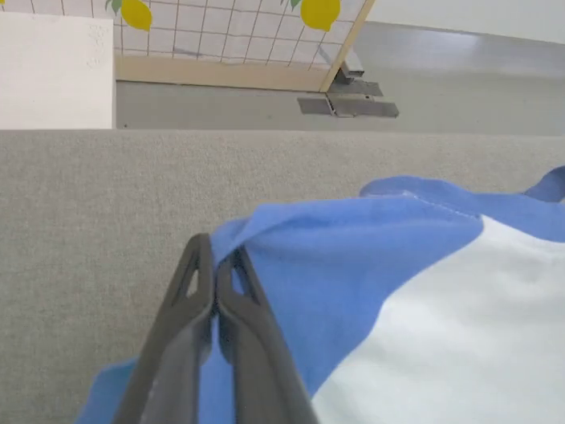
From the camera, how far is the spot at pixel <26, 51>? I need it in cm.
57.6 cm

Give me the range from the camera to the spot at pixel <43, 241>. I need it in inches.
8.4 in

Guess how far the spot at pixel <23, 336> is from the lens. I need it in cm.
18.2 cm

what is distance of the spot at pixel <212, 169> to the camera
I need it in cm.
28.7 cm

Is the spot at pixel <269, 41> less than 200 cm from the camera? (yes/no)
yes

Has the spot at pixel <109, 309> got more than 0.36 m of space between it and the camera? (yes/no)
no

